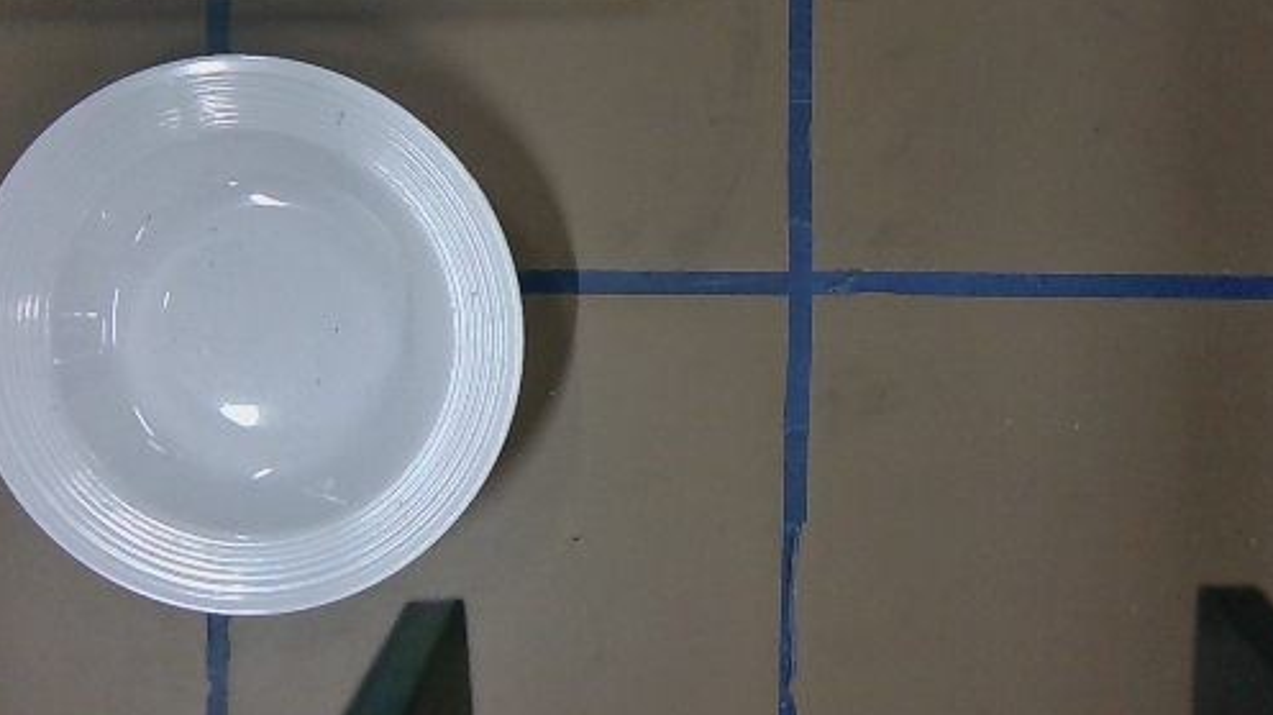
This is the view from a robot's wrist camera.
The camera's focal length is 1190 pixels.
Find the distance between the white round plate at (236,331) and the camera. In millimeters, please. 500
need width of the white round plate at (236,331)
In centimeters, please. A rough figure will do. 22
